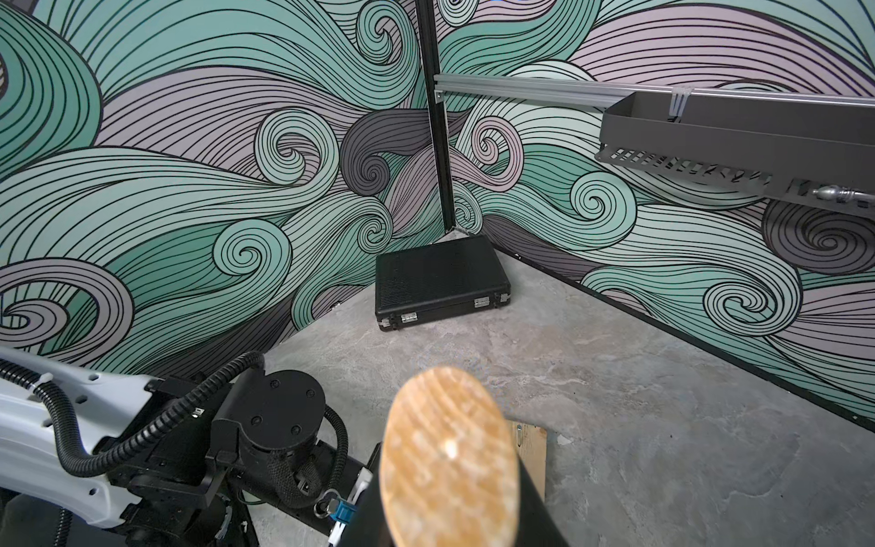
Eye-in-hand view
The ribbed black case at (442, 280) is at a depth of 714mm.
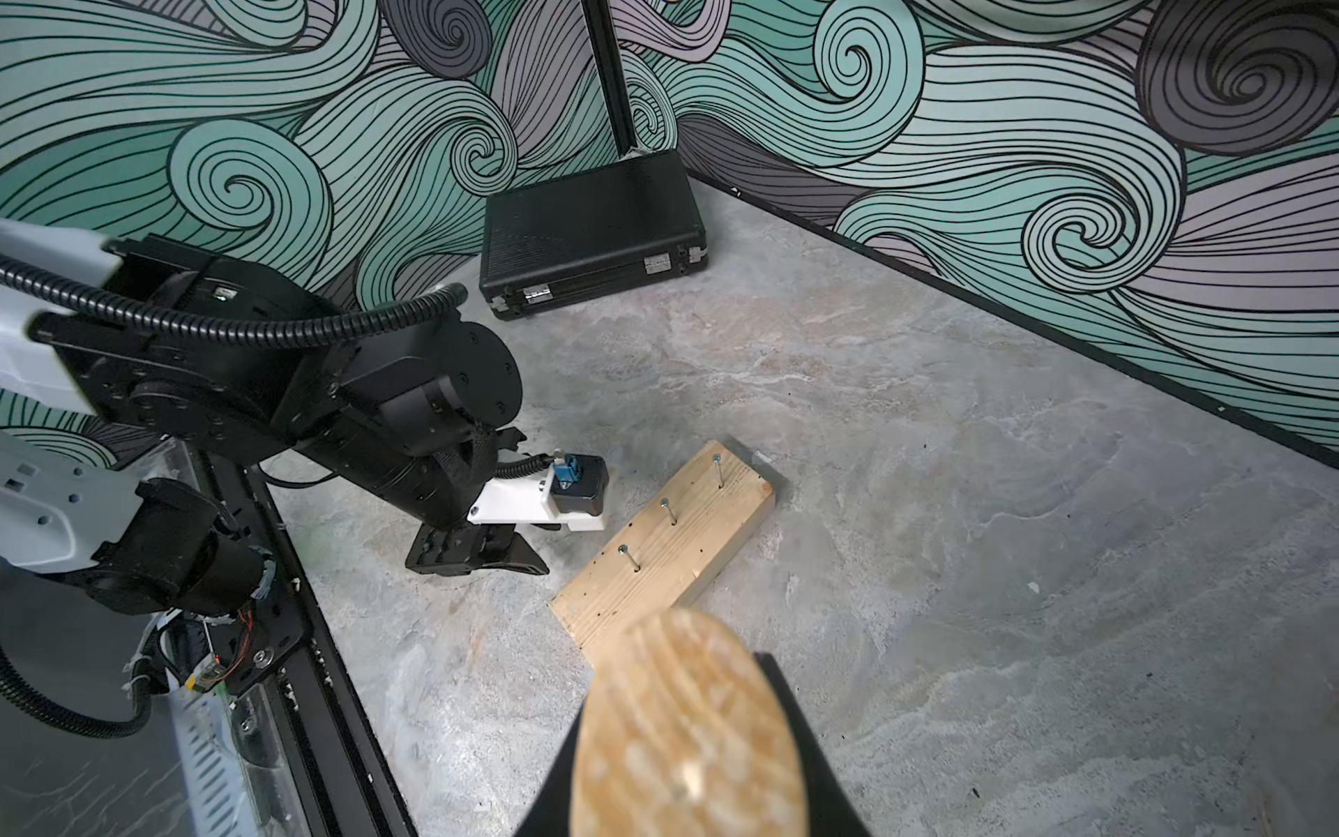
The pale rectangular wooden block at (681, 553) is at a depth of 404mm.
